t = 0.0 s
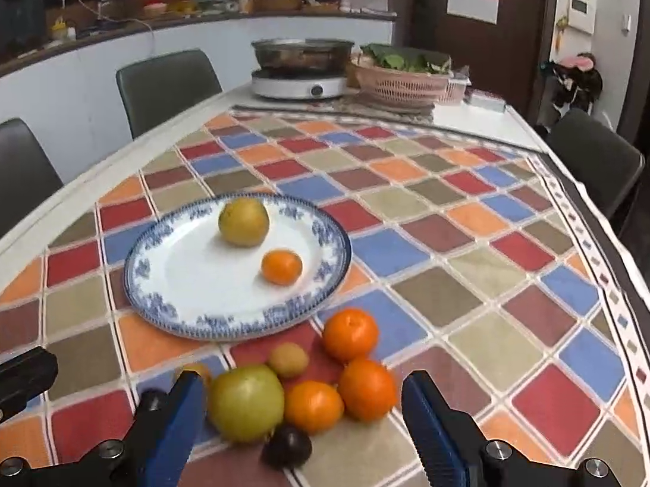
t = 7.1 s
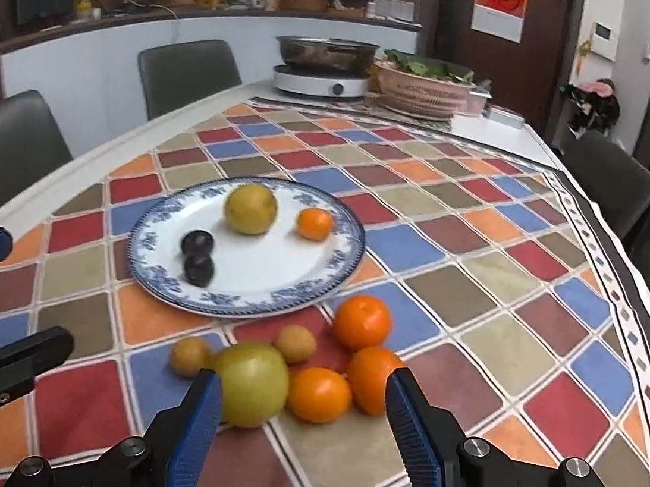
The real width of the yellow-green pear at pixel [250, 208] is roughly 51 mm.
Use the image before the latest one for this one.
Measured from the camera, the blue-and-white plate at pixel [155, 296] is 303 mm away.
